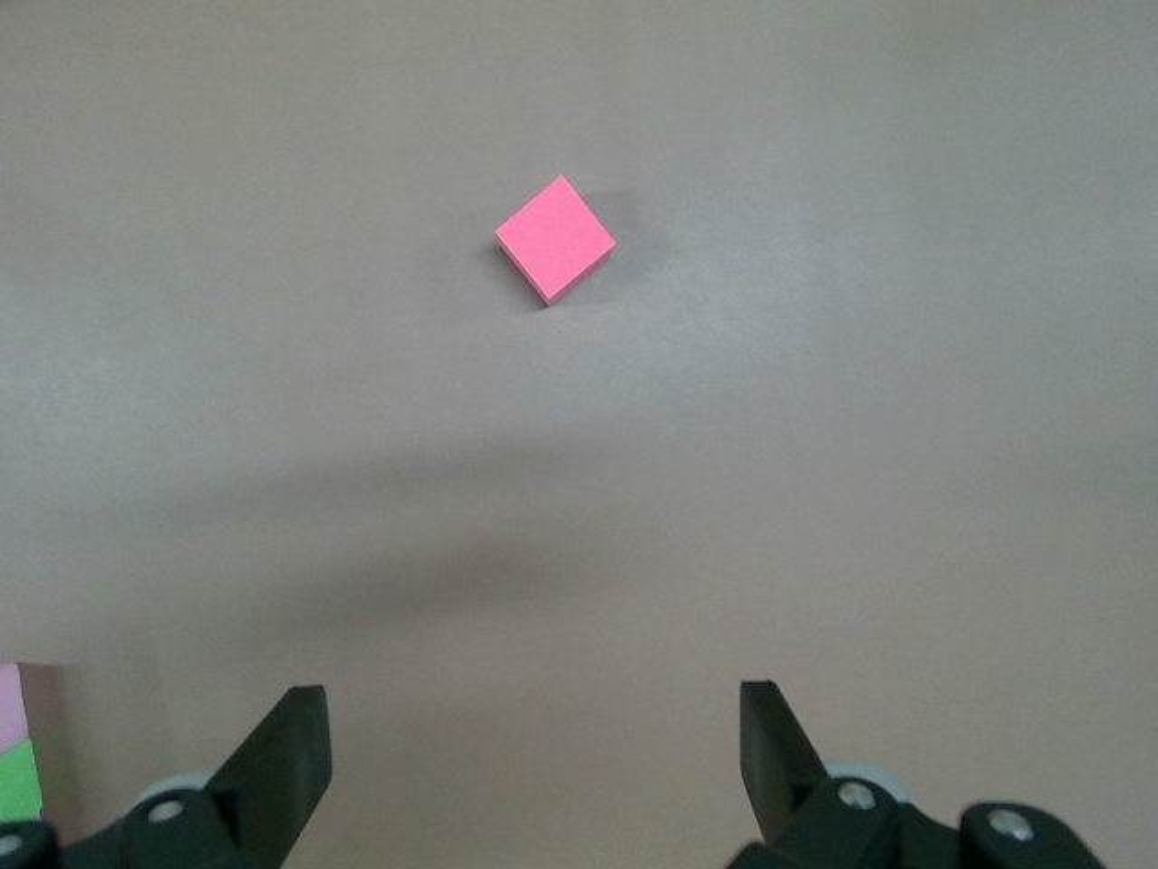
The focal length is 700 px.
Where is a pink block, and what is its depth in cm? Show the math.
Position in the image: (556, 239)
Edge pixels: (527, 204), (584, 276)
Span in pixels = √((584 − 527)² + (276 − 204)²) = 92 px
Real span ≈ 6.2 cm
Depth = focal length × real span ÷ span in pixels = 700 × 6.2 ÷ 92 = 47.2 cm
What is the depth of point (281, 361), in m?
0.540
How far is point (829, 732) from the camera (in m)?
0.578
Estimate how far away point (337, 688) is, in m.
0.569
